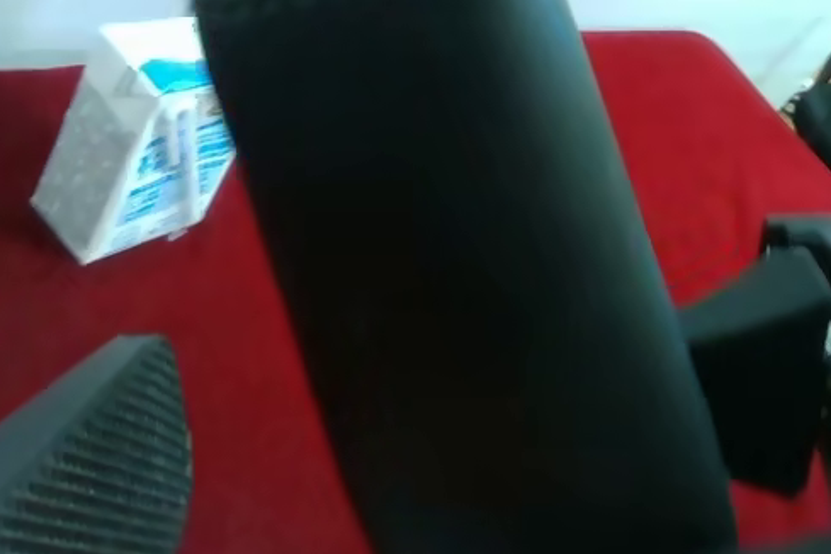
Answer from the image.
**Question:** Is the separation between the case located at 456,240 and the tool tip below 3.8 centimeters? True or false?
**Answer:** true

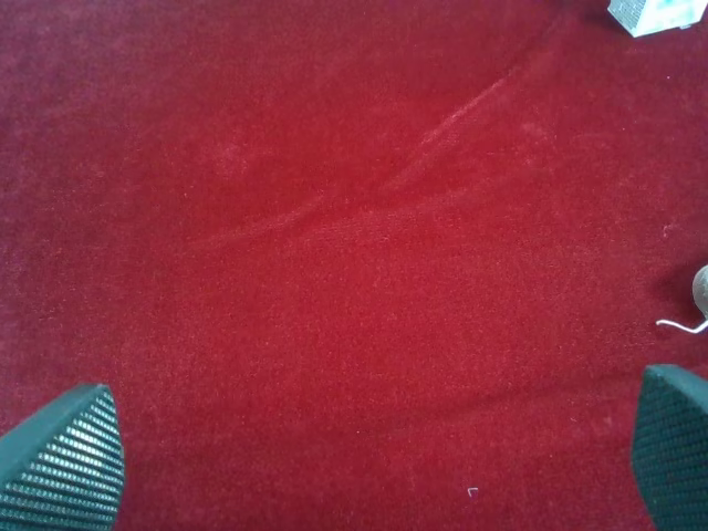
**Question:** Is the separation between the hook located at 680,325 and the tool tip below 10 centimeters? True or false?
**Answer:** false

